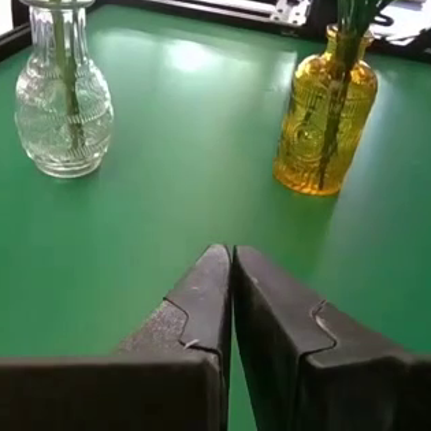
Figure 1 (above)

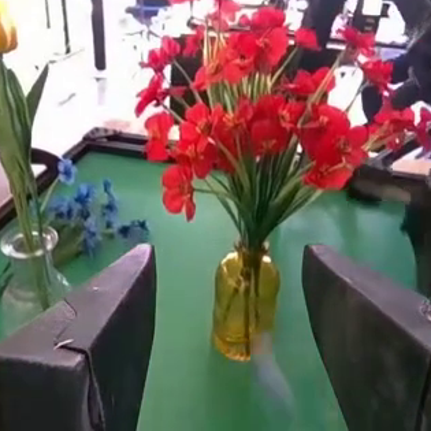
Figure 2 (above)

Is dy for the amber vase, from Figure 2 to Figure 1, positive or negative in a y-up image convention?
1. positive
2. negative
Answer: 1
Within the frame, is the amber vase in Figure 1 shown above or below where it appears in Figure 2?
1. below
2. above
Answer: 2
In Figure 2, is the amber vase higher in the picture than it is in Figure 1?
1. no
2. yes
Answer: 1
